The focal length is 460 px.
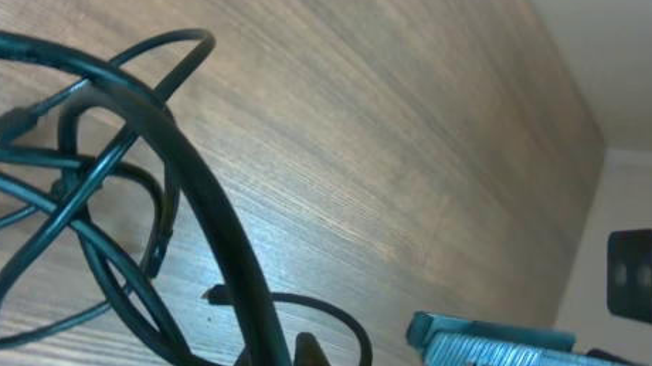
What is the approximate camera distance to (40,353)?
263 mm

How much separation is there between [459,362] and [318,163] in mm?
244

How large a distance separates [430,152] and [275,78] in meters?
0.225

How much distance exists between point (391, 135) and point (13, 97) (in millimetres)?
328

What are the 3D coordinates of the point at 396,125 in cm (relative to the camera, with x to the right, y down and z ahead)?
(6.9, -5.7, 46.8)

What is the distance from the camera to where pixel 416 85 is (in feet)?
1.579

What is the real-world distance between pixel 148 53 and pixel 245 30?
0.078 m

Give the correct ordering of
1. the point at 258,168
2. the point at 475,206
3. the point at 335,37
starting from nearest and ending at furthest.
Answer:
1. the point at 258,168
2. the point at 335,37
3. the point at 475,206

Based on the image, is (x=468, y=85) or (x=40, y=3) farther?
(x=468, y=85)

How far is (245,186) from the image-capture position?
35.2 centimetres

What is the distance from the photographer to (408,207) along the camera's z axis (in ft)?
1.651

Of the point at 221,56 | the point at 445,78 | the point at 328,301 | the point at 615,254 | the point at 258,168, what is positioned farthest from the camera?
the point at 445,78

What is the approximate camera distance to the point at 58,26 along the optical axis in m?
0.248

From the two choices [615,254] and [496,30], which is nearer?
[615,254]

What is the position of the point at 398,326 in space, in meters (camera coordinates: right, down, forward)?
(0.081, 0.162, 0.523)

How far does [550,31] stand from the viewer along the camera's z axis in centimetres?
66.5

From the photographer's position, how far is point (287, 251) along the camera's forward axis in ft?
1.281

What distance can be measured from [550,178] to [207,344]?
61.2cm

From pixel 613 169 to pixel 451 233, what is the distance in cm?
51.4

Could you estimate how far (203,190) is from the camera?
68mm

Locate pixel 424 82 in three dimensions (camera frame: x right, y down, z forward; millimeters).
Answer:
(101, -104, 490)

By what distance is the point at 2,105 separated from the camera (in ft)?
0.766

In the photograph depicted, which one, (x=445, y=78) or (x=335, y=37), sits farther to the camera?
(x=445, y=78)
